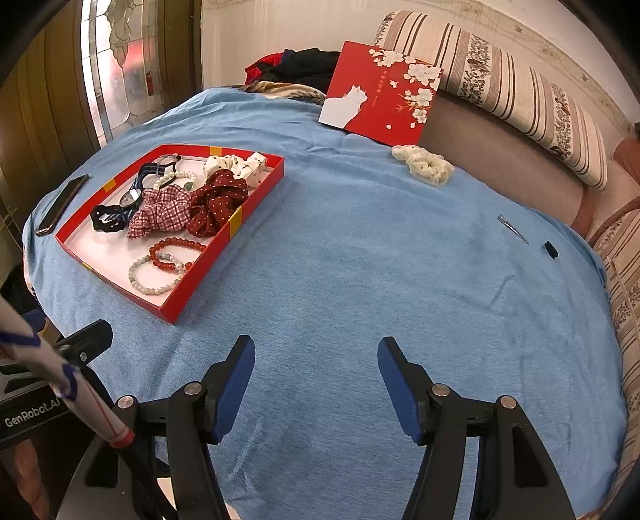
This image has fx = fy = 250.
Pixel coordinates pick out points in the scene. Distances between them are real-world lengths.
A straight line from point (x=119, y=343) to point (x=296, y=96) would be 700 mm long.
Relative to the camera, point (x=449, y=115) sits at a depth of 439 mm.
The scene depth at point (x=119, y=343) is 169 mm.
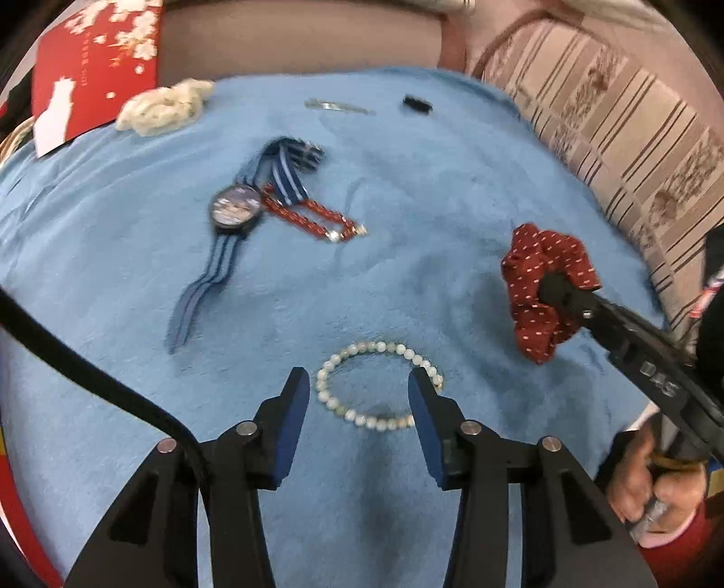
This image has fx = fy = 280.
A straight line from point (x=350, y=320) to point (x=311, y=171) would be 128 mm long.
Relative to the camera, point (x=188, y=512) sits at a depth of 47 mm.
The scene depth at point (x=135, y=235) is 146 mm.
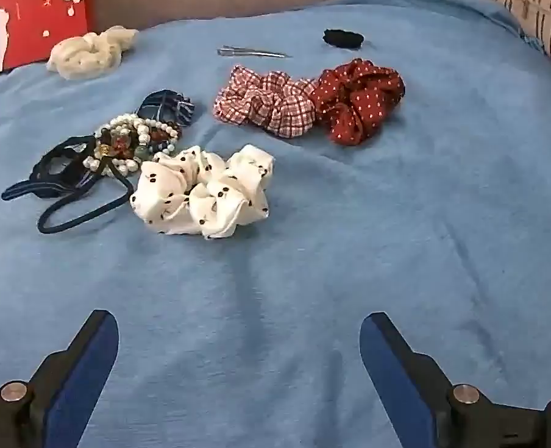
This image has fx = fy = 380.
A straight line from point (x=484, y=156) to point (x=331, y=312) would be 184 mm long.
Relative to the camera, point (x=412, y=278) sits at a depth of 200 mm.
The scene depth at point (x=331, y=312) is 191 mm.
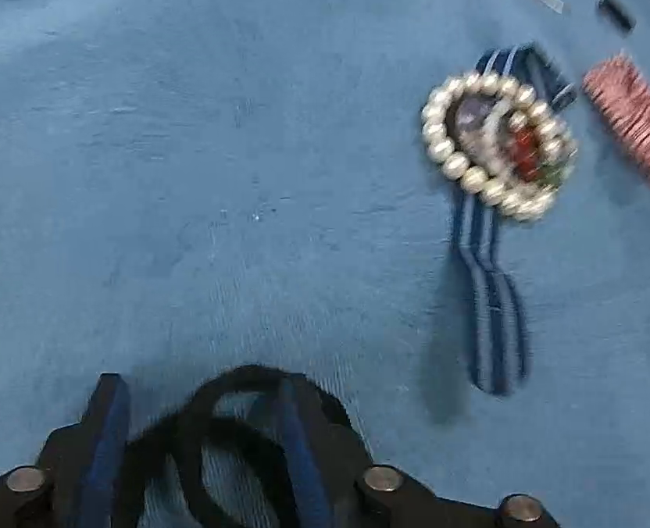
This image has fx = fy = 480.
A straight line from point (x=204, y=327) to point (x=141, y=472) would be 43 mm long.
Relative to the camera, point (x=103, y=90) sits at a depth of 140 mm.
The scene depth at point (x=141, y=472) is 106 mm.
